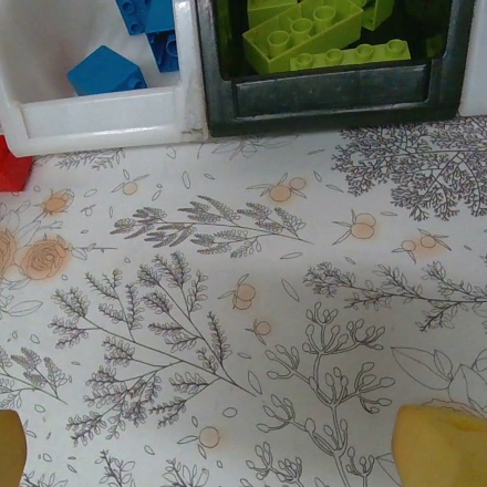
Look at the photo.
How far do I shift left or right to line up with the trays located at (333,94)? Right by 2.5 in
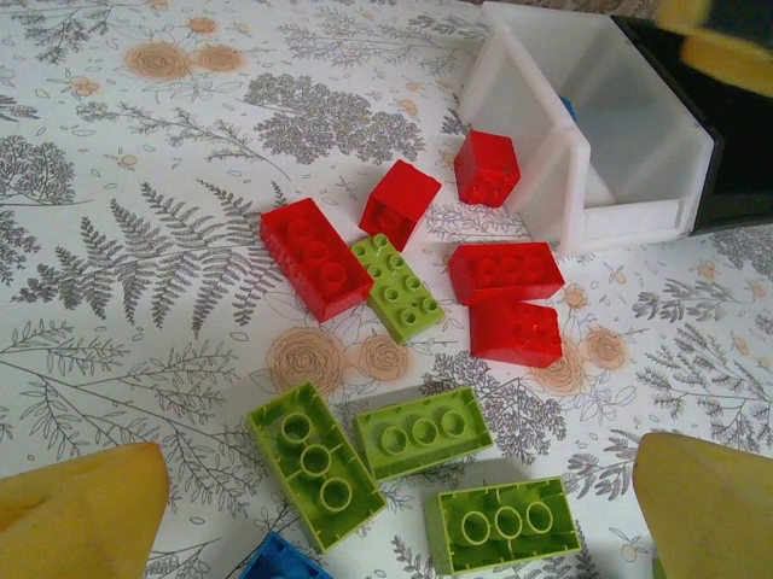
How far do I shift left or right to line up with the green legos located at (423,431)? Right by 0.5 in
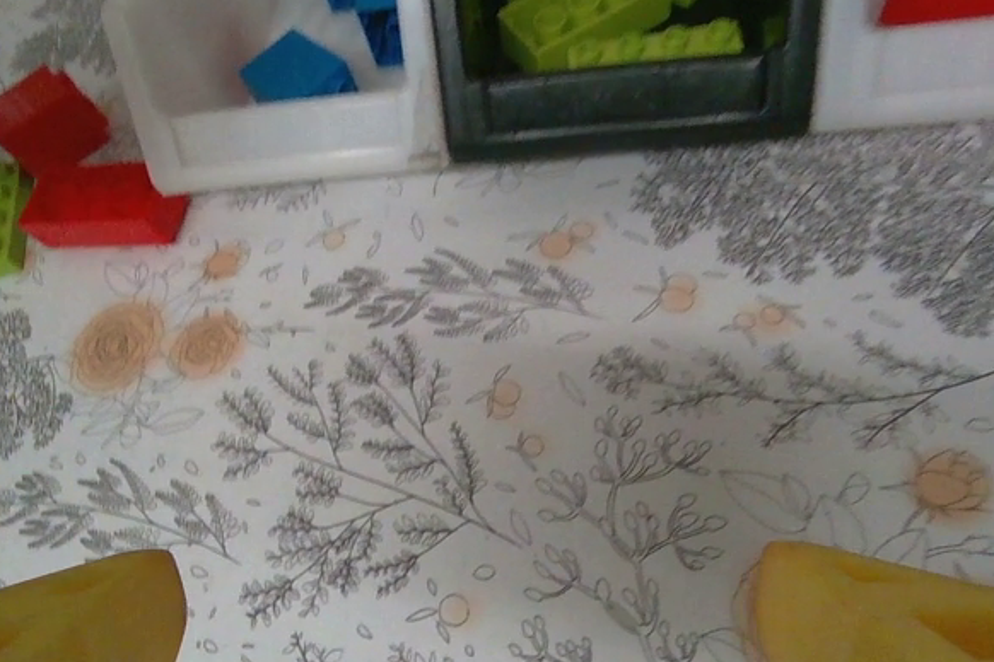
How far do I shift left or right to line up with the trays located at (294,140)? Left by 2.4 in
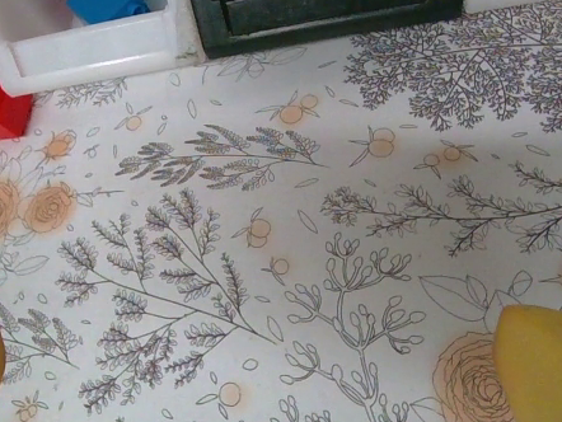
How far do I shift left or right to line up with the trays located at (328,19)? Right by 1.6 in
